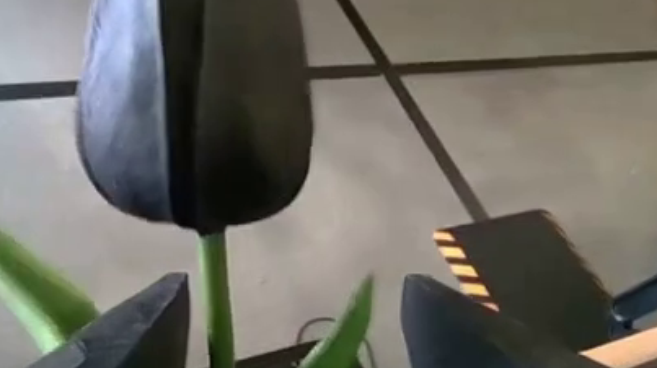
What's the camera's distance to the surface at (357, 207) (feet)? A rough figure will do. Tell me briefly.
The surface at (357, 207) sits about 6 feet away.
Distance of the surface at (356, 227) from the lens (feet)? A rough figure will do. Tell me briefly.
Roughly 5 feet from the viewpoint.
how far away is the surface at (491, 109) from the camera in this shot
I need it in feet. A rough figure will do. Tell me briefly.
The depth is 7 feet.
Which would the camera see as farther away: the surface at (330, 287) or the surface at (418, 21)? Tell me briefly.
Looks like the surface at (418, 21).
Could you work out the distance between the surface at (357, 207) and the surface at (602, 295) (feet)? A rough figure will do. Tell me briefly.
The distance is about 3 feet.
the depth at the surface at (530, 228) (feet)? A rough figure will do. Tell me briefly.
Depth: 6 feet.
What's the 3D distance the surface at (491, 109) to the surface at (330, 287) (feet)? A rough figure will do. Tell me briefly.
Close to 4 feet.
